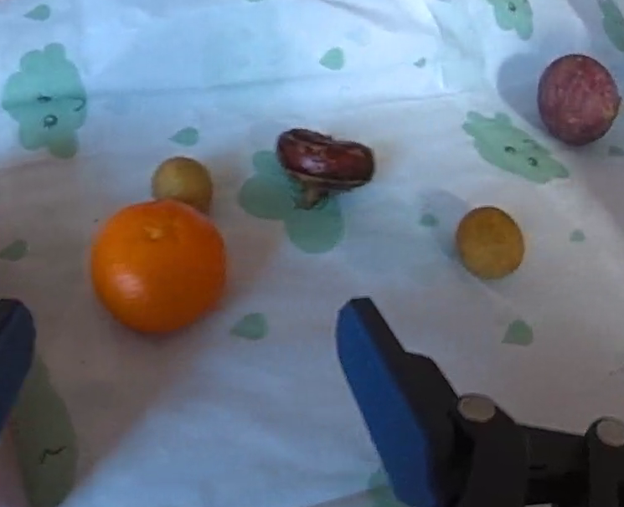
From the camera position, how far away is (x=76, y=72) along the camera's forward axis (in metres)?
0.221

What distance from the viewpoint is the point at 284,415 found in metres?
0.159

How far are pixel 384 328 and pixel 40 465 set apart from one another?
0.370ft

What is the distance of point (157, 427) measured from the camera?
0.150m

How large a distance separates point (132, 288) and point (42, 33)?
6.33 inches

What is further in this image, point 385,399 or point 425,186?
point 425,186

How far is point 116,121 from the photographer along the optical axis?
0.784ft

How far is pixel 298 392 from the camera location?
16.5 cm

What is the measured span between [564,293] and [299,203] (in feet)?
0.403

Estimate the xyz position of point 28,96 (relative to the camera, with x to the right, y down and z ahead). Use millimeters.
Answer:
(-138, -76, 216)

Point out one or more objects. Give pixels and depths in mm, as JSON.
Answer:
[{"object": "counter", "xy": [282, 439], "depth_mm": 153}, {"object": "big orange", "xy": [157, 265], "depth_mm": 156}]

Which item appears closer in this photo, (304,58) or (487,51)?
(304,58)

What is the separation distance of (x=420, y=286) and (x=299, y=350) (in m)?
0.055

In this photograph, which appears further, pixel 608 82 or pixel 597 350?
pixel 608 82

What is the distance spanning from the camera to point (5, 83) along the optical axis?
21.0 centimetres

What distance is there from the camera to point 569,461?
0.246 ft

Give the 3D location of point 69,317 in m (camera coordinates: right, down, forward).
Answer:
(-0.088, 0.026, 0.173)

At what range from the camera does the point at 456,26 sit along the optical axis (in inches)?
11.02
